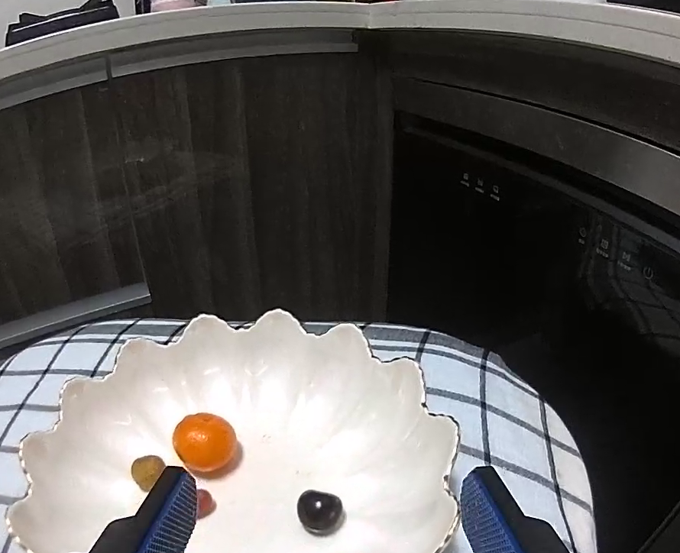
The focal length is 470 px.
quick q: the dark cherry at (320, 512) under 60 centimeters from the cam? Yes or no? yes
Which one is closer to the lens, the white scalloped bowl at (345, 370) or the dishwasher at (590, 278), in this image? white scalloped bowl
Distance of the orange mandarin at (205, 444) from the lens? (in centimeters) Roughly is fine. 30
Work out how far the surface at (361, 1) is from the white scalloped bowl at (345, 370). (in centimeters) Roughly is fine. 72
